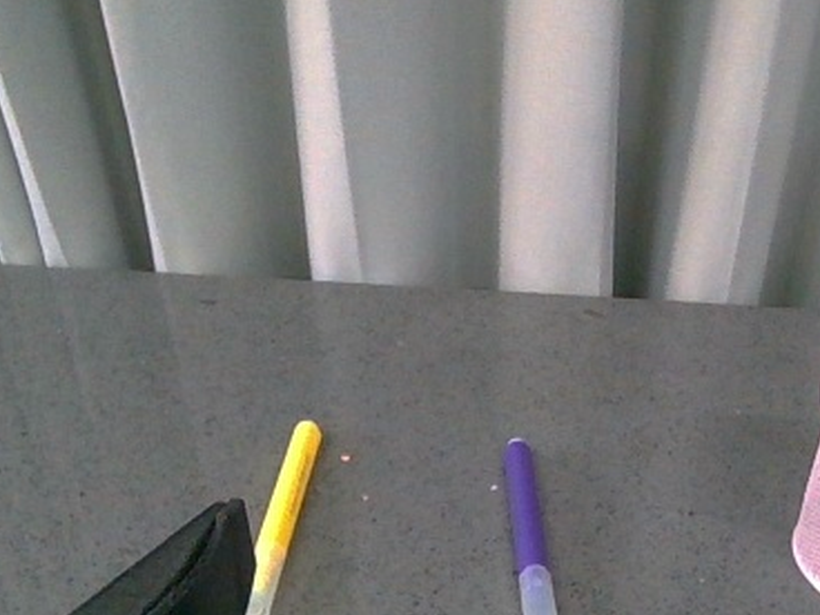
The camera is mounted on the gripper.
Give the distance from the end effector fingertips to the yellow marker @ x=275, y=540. 14.0 inches
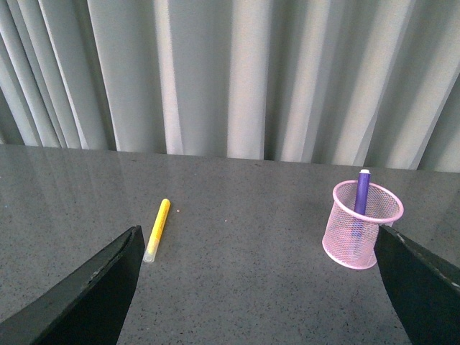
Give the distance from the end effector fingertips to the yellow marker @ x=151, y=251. 13.4 inches
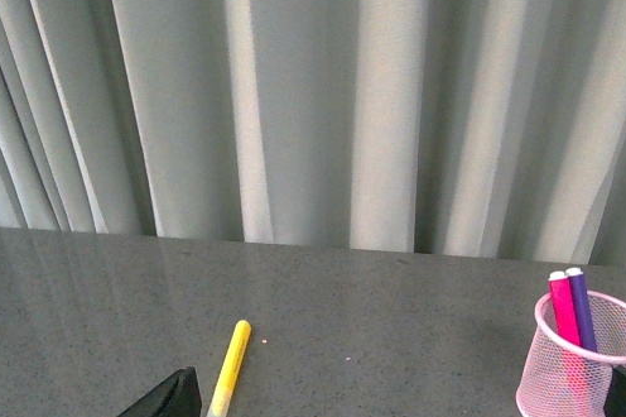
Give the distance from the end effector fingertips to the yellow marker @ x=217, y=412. 13.5 inches
